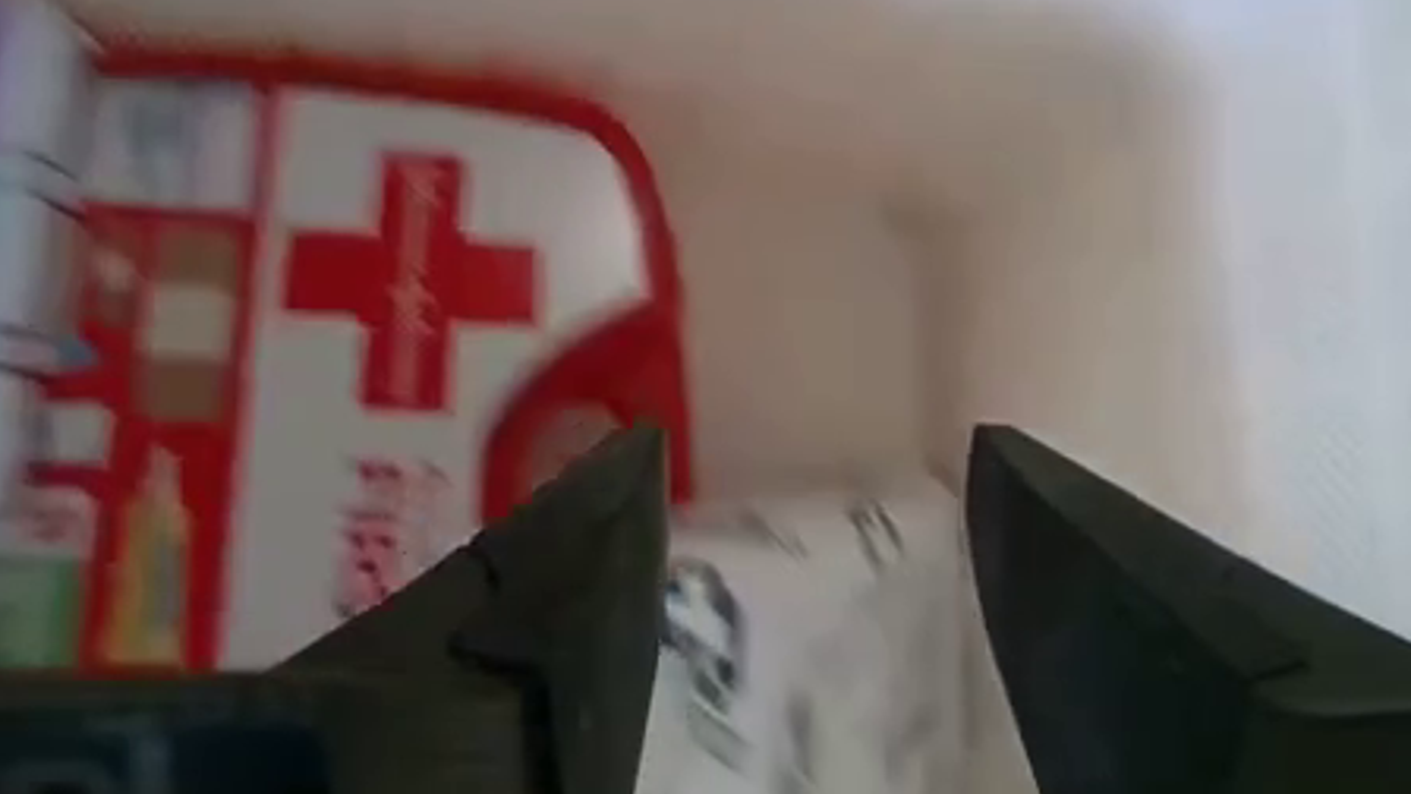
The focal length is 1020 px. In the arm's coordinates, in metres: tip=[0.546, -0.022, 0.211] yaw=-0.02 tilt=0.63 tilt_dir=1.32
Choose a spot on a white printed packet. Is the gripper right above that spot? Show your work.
White printed packet: pixel (782, 638)
Spot straight below the gripper: (718, 518)
Offset right in the picture ≈ 0.014 m
Offset up in the picture ≈ -0.023 m
Picture right, in the arm's axes = (cos(yaw), sin(yaw)) = (cos(-0.02), sin(-0.02)) = (1.000, -0.020)
Picture up, in the arm's axes = (-sin(yaw), cos(yaw)) = (0.020, 1.000)
Move = offset right × picture right + offset up × picture up = 0.014 × (1.000, -0.020) + (-0.023) × (0.020, 1.000) = (0.014, -0.023) m
Goal = tip + move = (0.546, -0.022) + (0.014, -0.023) = (0.560, -0.045) m
Length of the move = √(0.014² + (-0.023)²) = 0.027 m
Lined up (within 0.02 m)? 0.027 ≥ 0.02, so no
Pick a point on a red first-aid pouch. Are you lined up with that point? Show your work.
Red first-aid pouch: pixel (407, 367)
Spot straight below the gripper: (718, 518)
Offset right in the picture ≈ -0.063 m
Offset up in the picture ≈ 0.032 m
Picture right, in the arm's axes = (cos(yaw), sin(yaw)) = (cos(-0.02), sin(-0.02)) = (1.000, -0.020)
Picture up, in the arm's axes = (-sin(yaw), cos(yaw)) = (0.020, 1.000)
Move = offset right × picture right + offset up × picture up = -0.063 × (1.000, -0.020) + 0.032 × (0.020, 1.000) = (-0.062, 0.033) m
Goal = tip + move = (0.546, -0.022) + (-0.062, 0.033) = (0.484, 0.011) m
Length of the move = √((-0.062)² + 0.033²) = 0.070 m
Lined up (within 0.02 m)? 0.070 ≥ 0.02, so no
